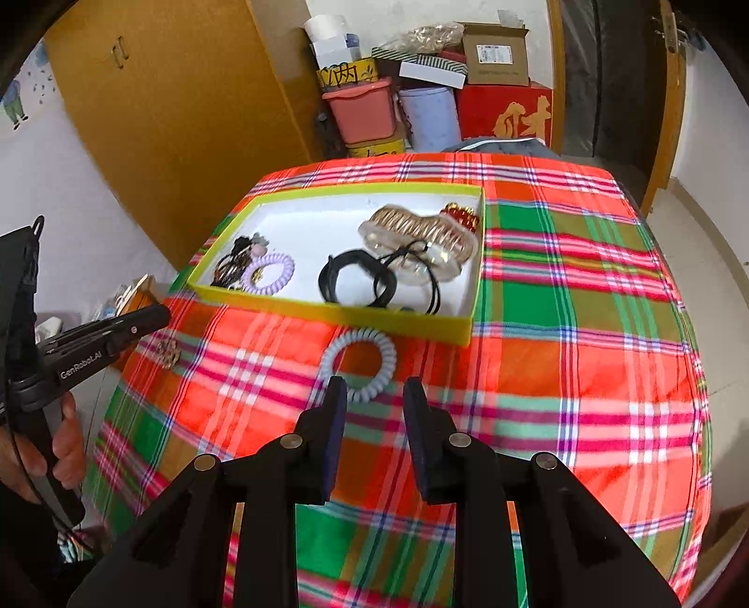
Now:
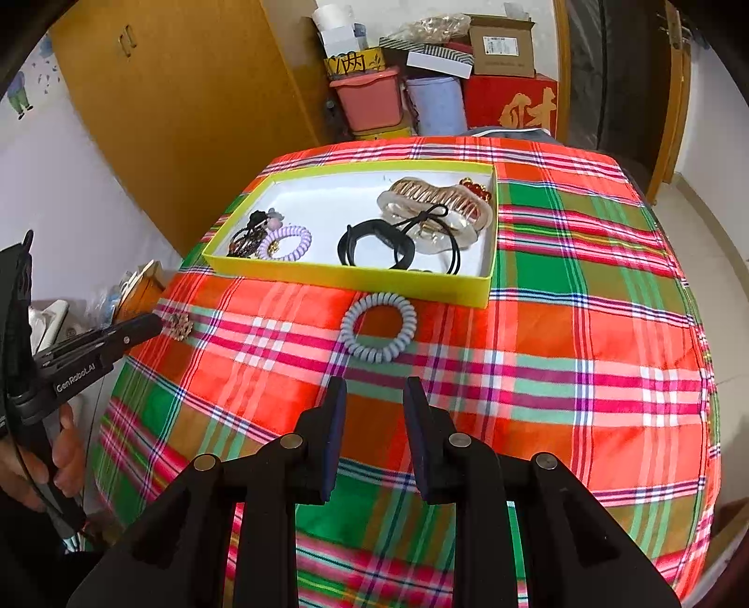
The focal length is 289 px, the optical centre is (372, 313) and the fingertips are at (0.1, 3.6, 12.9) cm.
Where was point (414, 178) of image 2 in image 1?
[397, 206]
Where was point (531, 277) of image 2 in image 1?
[517, 309]
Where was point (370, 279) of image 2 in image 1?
[349, 315]
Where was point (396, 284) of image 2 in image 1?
[375, 321]
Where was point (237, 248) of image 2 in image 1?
[222, 274]
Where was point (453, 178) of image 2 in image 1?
[439, 202]
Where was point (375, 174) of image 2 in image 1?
[360, 196]
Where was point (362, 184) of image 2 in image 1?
[347, 207]
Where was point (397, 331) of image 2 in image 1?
[376, 370]
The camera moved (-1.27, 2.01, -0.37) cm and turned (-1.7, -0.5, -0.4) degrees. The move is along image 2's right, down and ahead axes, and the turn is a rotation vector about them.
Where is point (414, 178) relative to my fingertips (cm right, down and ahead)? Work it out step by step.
Same point in image 1: (397, 206)
Lens distortion: too large to triangulate
Depth ~ 21.9 cm
Right of the camera ~ 3.5 cm
Down from the camera ~ -11.2 cm
Offset = (right, down, depth) - fingertips = (3.5, -11.2, 21.9) - (0.1, 3.6, 12.9) = (3.4, -14.8, 9.0) cm
If I closed now, would that point be between the fingertips? no
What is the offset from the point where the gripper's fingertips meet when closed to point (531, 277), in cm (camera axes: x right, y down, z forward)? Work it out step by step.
Same point in image 1: (517, 309)
Lens distortion: too large to triangulate
Depth ~ 19.7 cm
Right of the camera ~ 12.2 cm
Down from the camera ~ -2.8 cm
Offset = (right, down, depth) - fingertips = (12.2, -2.8, 19.7) - (0.1, 3.6, 12.9) = (12.1, -6.4, 6.8) cm
If I closed now, would that point be between the fingertips? no
